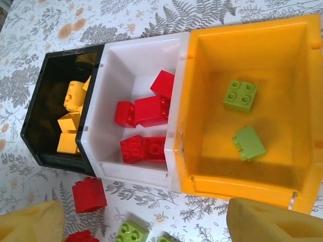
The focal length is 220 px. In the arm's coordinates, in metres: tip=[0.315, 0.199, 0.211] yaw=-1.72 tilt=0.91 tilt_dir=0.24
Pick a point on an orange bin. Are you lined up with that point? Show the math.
Orange bin: at (243, 190)
Going straight down, the gripper lands at: (218, 211)
Error right in the image ~ 0.033 m
Error up in the image ~ 0.018 m
Image right, in the arm's axes = (cos(yaw), sin(yaw)) = (cos(-1.72), sin(-1.72)) = (-0.149, -0.989)
Image up, in the arm's axes = (-sin(yaw), cos(yaw)) = (0.989, -0.149)
Move = error right * image right + error up * image up = 0.033 * (-0.149, -0.989) + 0.018 * (0.989, -0.149) = (0.013, -0.035) m
Goal = tip + move = (0.315, 0.199) + (0.013, -0.035) = (0.328, 0.164) m
Distance to move = sqrt(0.013**2 + (-0.035)**2) = 0.037 m
Lined up (within 0.02 m)? 0.037 >= 0.02, so no
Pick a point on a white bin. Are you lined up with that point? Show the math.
White bin: at (130, 54)
Going straight down, the gripper lands at: (218, 211)
Error right in the image ~ -0.077 m
Error up in the image ~ 0.200 m
Image right, in the arm's axes = (cos(yaw), sin(yaw)) = (cos(-1.72), sin(-1.72)) = (-0.149, -0.989)
Image up, in the arm's axes = (-sin(yaw), cos(yaw)) = (0.989, -0.149)
Move = error right * image right + error up * image up = -0.077 * (-0.149, -0.989) + 0.200 * (0.989, -0.149) = (0.209, 0.046) m
Goal = tip + move = (0.315, 0.199) + (0.209, 0.046) = (0.524, 0.245) m
Distance to move = sqrt(0.209**2 + 0.046**2) = 0.214 m
Lined up (within 0.02 m)? 0.214 >= 0.02, so no
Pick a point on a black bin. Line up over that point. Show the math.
Black bin: at (50, 143)
Going straight down, the gripper lands at: (218, 211)
Error right in the image ~ -0.249 m
Error up in the image ~ 0.110 m
Image right, in the arm's axes = (cos(yaw), sin(yaw)) = (cos(-1.72), sin(-1.72)) = (-0.149, -0.989)
Image up, in the arm's axes = (-sin(yaw), cos(yaw)) = (0.989, -0.149)
Move = error right * image right + error up * image up = -0.249 * (-0.149, -0.989) + 0.110 * (0.989, -0.149) = (0.146, 0.230) m
Goal = tip + move = (0.315, 0.199) + (0.146, 0.230) = (0.461, 0.429) m
Distance to move = sqrt(0.146**2 + 0.230**2) = 0.272 m
Lined up to begin with (within 0.02 m)? 0.272 >= 0.02, so no
